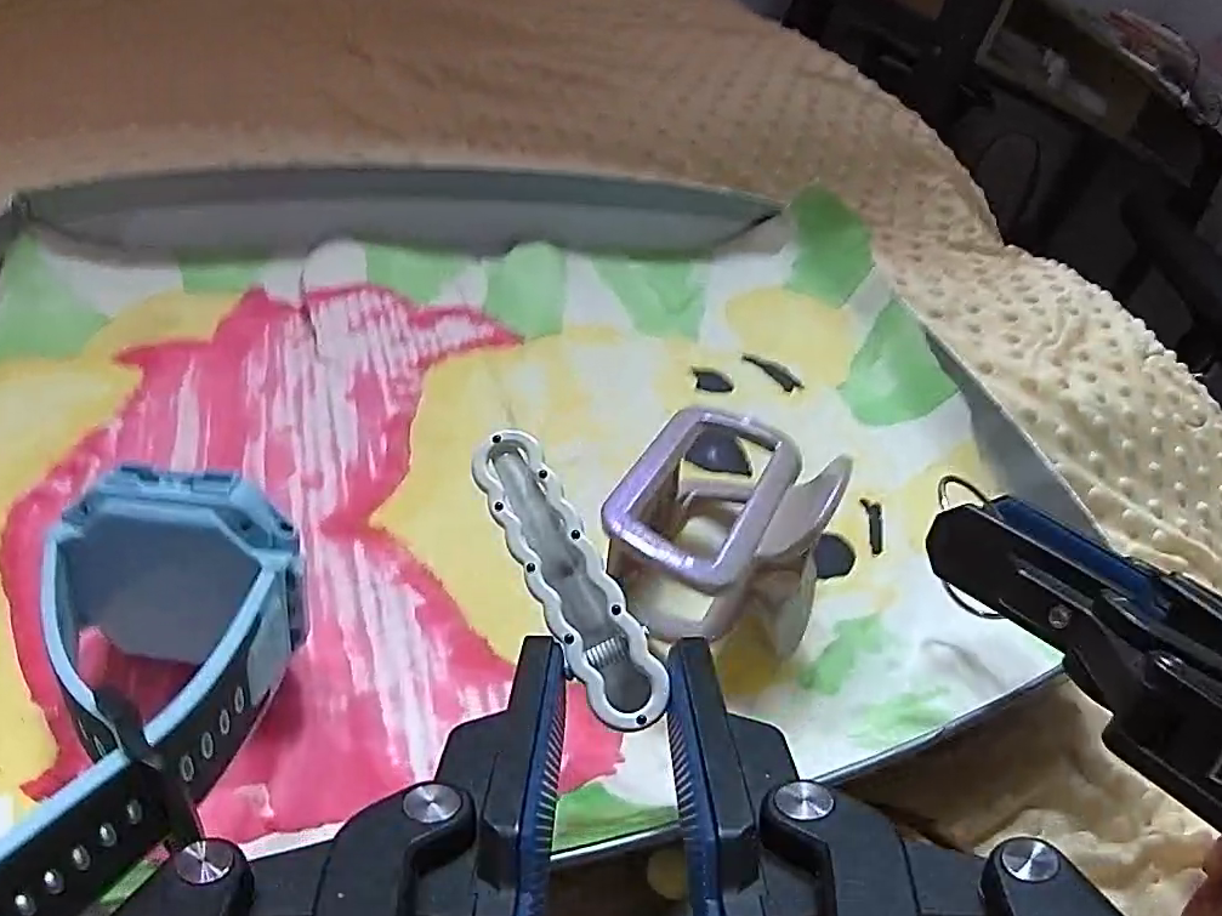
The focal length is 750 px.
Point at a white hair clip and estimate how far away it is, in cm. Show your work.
Position in the image: (568, 580)
Edges: (535, 599), (604, 564)
Size in pixels = √((604 - 535)² + (599 - 564)²) = 77 px
Real size ≈ 1.3 cm
Depth = focal length × real size / size in pixels = 750 × 1.3 / 77 = 12.7 cm
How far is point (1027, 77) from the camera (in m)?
0.87
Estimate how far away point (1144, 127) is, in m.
1.05
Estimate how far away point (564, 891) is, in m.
0.12
